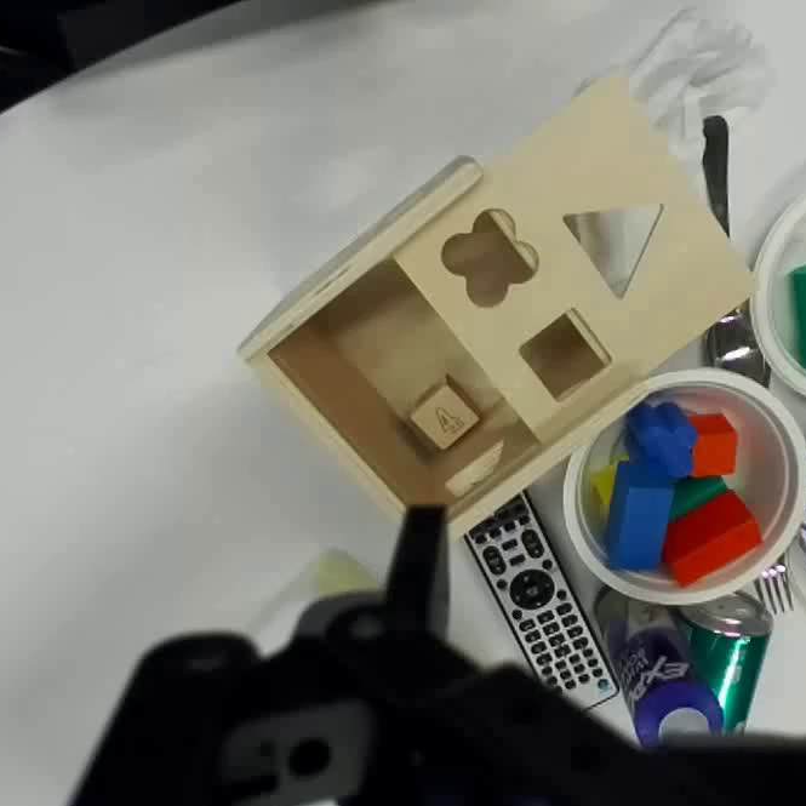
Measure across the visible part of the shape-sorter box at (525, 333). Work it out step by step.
Real span ≈ 13.7 cm
Edge pixels: (414, 194), (594, 420)
Apparent span = √((594 - 414)² + (420 - 194)²) = 289 px
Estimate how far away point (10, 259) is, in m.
0.53
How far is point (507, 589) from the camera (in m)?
0.61
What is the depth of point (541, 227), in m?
0.42
